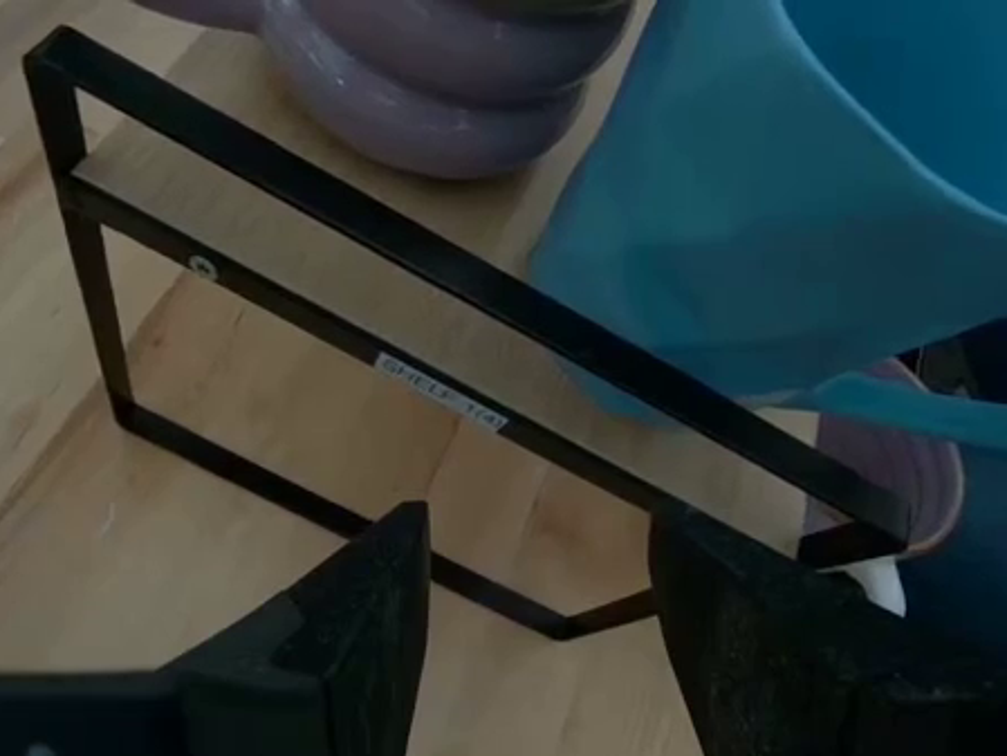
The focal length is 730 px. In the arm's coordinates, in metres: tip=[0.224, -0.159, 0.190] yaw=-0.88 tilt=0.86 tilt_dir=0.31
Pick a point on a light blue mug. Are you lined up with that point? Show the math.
Light blue mug: at (837, 180)
Where the gripper would land, going straight down: (301, 664)
Gap right in the picture ≈ 0.026 m
Gap up in the picture ≈ 0.044 m
Picture right, in the arm's axes = (cos(yaw), sin(yaw)) = (cos(-0.88), sin(-0.88)) = (0.637, -0.771)
Picture up, in the arm's axes = (-sin(yaw), cos(yaw)) = (0.771, 0.637)
Move = gap right · picture right + gap up · picture up = 0.026 · (0.637, -0.771) + 0.044 · (0.771, 0.637) = (0.050, 0.008) m
Target = tip + move = (0.224, -0.159) + (0.050, 0.008) = (0.274, -0.151) m
Distance to move = √(0.050² + 0.008²) = 0.051 m
Lined up (within 0.02 m)? 0.051 ≥ 0.02, so no
